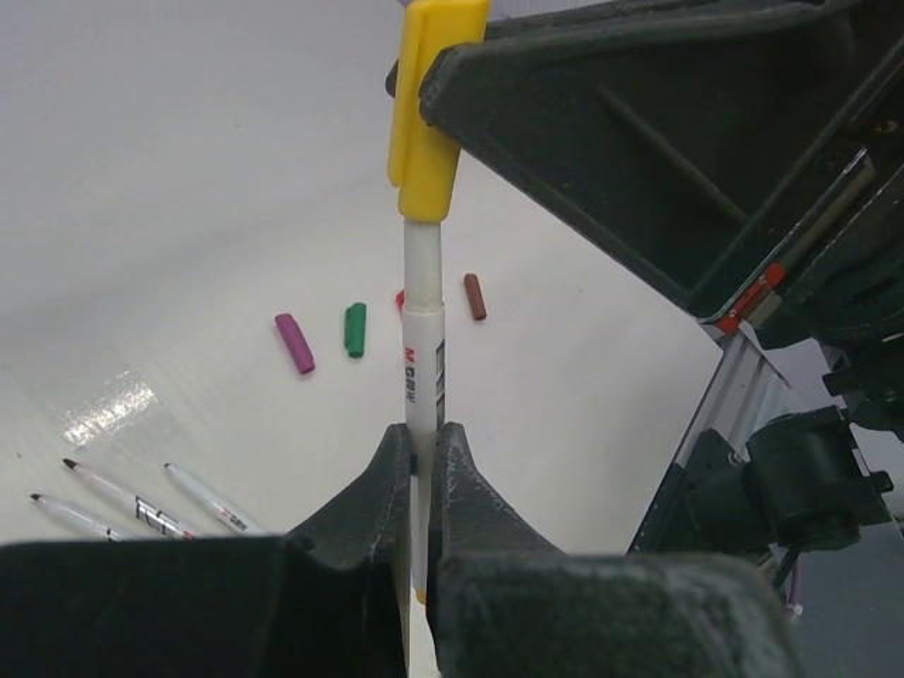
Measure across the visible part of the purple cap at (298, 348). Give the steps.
Physical size ≈ 4.4 cm
Endpoints: (281, 313), (310, 371)
Size in the image = √((310 - 281)² + (371 - 313)²) = 65 px
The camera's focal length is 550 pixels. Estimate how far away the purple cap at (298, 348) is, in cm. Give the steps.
Depth = focal length × physical size / size in the image = 550 × 4.4 / 65 = 37.2 cm
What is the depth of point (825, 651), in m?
0.473
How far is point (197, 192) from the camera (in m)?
0.385
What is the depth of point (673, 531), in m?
0.445
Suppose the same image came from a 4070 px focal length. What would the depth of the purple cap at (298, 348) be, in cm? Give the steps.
Depth = focal length × physical size / size in the image = 4070 × 4.4 / 65 = 275.5 cm
